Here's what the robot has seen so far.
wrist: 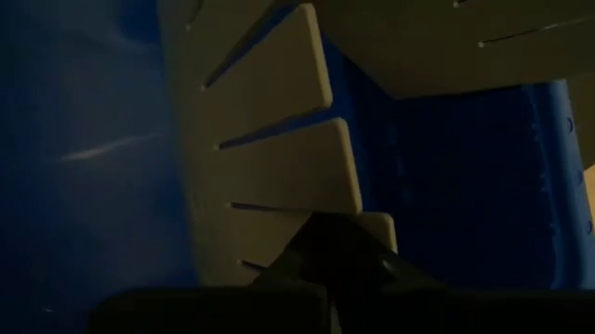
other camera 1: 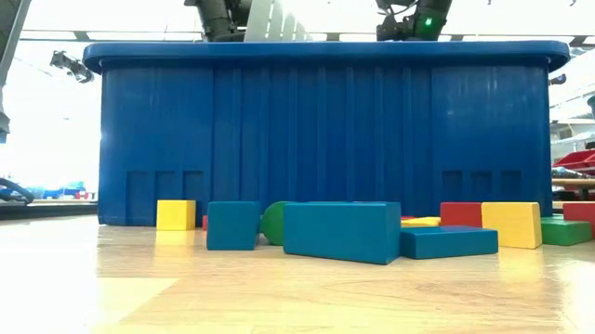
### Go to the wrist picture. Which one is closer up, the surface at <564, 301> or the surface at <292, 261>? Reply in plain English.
The nearer one is the surface at <564, 301>.

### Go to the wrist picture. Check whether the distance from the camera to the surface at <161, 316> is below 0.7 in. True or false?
false

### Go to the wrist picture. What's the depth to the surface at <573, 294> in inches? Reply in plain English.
That's 1.4 in.

